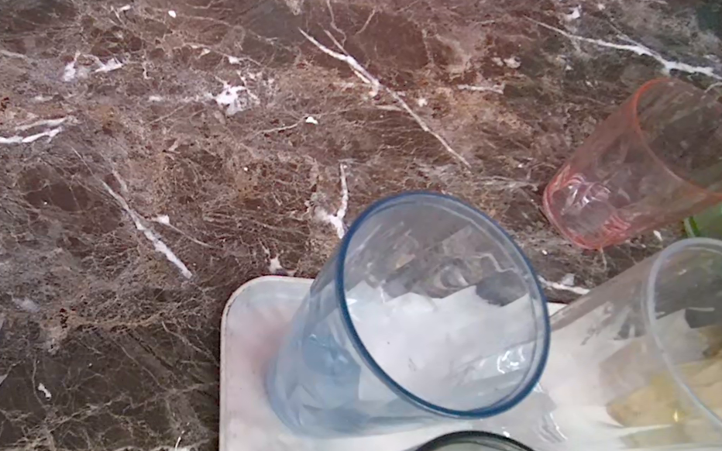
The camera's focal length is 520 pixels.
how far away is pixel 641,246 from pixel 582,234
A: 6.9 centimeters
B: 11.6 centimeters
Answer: A: 6.9 centimeters
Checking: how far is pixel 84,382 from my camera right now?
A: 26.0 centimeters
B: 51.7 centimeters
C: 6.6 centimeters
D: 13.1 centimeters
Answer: A: 26.0 centimeters
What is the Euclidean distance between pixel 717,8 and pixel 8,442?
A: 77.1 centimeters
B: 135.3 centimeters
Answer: A: 77.1 centimeters
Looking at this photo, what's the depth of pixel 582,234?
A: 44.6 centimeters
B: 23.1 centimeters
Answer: A: 44.6 centimeters
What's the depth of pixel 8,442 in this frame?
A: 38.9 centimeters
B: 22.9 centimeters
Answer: B: 22.9 centimeters
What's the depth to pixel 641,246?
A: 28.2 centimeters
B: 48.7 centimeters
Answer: B: 48.7 centimeters
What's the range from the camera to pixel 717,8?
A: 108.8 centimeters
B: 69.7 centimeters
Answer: B: 69.7 centimeters
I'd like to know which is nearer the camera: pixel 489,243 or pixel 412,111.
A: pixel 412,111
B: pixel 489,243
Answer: B: pixel 489,243
